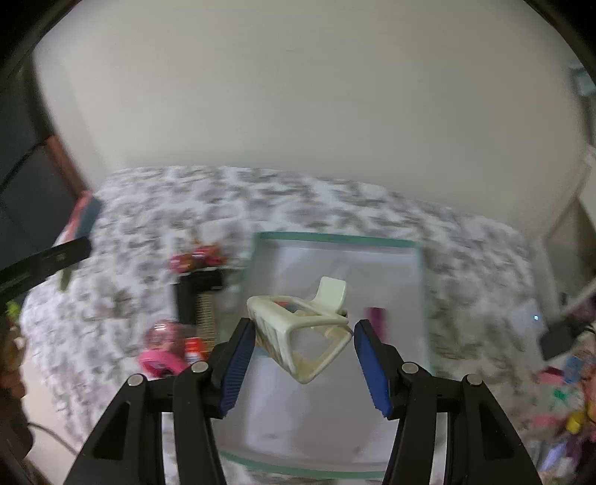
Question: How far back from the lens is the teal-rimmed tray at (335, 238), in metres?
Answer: 0.309 metres

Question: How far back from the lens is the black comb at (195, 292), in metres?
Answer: 0.277 metres

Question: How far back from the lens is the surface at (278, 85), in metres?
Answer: 0.321 metres

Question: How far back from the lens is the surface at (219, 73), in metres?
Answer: 0.318 metres

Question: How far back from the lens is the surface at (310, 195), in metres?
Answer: 0.394 metres

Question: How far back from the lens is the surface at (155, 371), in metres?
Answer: 0.220 metres

